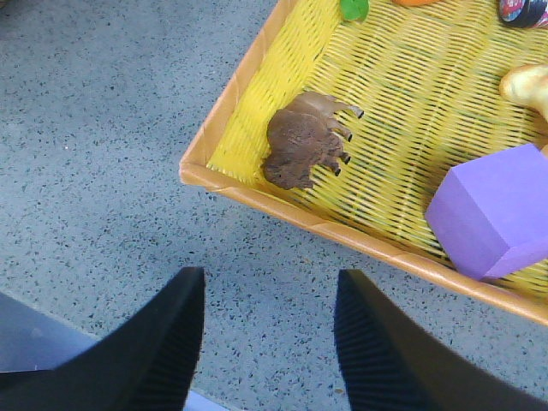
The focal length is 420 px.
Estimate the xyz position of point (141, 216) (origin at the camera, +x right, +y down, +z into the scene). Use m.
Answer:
(-0.092, 0.015, 0.300)

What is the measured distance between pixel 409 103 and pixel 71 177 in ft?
0.886

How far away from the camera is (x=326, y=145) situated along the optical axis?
289 millimetres

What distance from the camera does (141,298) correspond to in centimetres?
27.5

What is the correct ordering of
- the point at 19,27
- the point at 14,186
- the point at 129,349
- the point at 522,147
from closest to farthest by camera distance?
1. the point at 129,349
2. the point at 522,147
3. the point at 14,186
4. the point at 19,27

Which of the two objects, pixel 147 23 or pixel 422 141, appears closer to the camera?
pixel 422 141

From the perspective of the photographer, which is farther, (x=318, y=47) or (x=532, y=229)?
(x=318, y=47)

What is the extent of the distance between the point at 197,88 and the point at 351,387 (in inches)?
12.06

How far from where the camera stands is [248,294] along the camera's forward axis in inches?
10.94

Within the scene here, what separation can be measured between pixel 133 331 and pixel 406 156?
283 mm

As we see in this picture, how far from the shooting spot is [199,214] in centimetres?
30.2

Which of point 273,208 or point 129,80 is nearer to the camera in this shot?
point 273,208

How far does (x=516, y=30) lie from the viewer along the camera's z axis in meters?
0.393

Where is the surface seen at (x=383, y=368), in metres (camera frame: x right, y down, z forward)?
(0.018, 0.028, 0.069)

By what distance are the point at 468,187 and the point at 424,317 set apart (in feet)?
0.296

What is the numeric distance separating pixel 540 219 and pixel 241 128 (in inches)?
7.16

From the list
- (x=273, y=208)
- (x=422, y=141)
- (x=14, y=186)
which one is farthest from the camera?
(x=422, y=141)

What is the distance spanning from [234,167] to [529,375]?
228 millimetres

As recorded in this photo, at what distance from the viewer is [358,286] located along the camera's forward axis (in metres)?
0.101

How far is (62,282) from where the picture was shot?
277 mm

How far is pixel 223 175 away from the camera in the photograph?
0.757 ft

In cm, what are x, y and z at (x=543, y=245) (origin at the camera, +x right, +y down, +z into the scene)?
(15.6, 2.8, 24.4)

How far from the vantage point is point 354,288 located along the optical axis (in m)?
0.100
